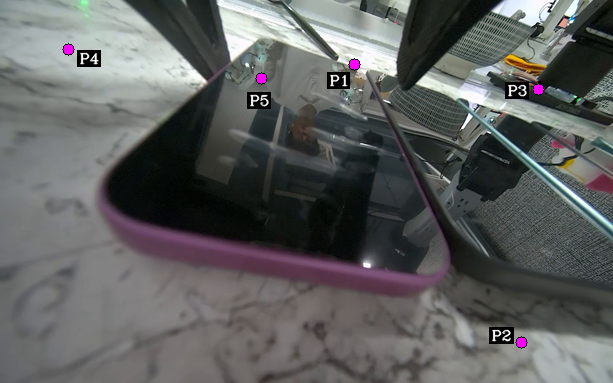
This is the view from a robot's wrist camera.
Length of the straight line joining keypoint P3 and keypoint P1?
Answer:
approx. 34.0 centimetres
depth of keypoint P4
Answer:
approx. 8.4 centimetres
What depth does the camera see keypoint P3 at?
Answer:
approx. 32.5 centimetres
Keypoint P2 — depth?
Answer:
approx. 4.9 centimetres
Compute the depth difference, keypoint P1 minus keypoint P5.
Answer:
approx. 10.3 centimetres
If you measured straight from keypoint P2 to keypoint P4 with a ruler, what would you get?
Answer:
approx. 17.1 centimetres
